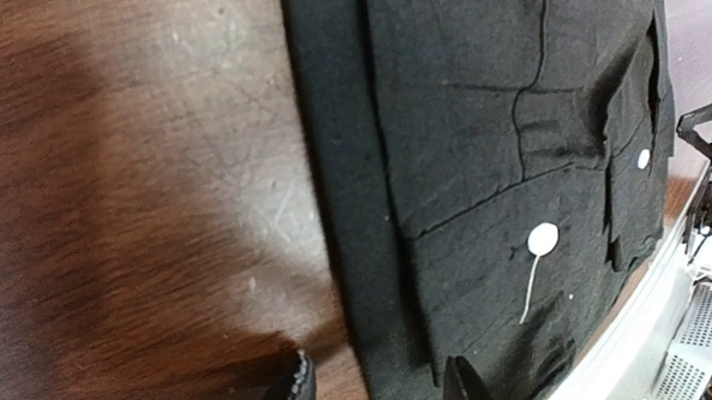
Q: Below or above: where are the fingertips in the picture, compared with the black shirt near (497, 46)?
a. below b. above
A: a
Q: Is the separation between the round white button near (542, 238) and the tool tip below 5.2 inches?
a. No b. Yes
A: b
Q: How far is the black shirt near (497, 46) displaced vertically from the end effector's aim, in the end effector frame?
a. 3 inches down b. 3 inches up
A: b
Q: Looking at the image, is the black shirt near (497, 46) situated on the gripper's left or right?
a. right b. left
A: a
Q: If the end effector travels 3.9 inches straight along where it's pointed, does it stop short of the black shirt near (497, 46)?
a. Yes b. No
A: b
